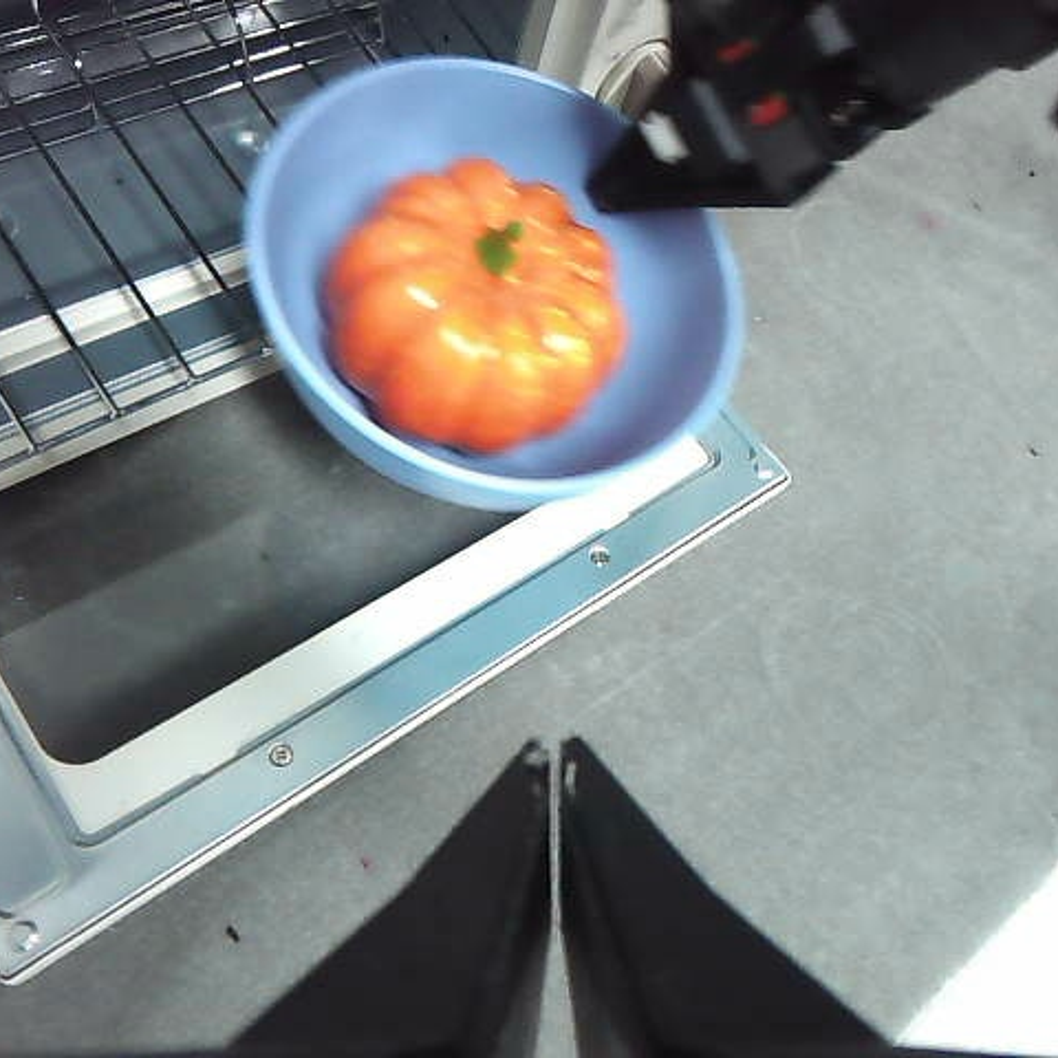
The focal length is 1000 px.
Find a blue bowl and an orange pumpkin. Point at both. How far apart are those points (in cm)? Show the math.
Blue bowl: at (362, 157), depth ≈ 30.8 cm
Orange pumpkin: at (472, 298), depth ≈ 28.5 cm
Offset in the image plane ≈ 6.0 cm
Depth offset = 30.8 − 28.5 = 2.3 cm
Distance = √(offset in the image plane² + depth offset²) = √(6.0² + 2.3²) = 6.4 cm
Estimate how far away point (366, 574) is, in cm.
36.1
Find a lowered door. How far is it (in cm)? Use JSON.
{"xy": [384, 662], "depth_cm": 30.9}
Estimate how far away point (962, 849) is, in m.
0.374
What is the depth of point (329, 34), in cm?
42.3
